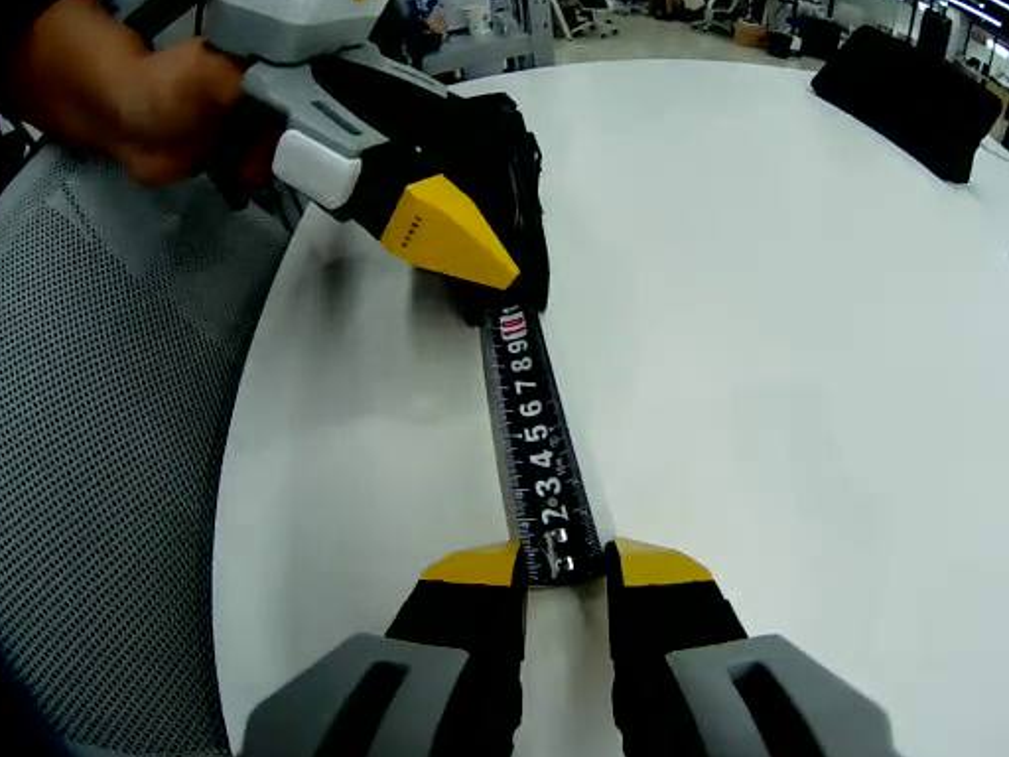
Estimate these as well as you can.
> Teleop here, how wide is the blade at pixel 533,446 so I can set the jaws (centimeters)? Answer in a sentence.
The span of the blade at pixel 533,446 from edge to edge is 2.4 centimeters.
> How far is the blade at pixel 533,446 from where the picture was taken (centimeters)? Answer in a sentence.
The distance between the lens and the blade at pixel 533,446 is 13.4 centimeters.
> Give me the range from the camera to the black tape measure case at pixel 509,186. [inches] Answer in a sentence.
The distance between the lens and the black tape measure case at pixel 509,186 is 5.9 inches.
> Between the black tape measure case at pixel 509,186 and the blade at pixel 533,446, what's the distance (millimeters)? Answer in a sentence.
Between the black tape measure case at pixel 509,186 and the blade at pixel 533,446, the distance is 95 millimeters.
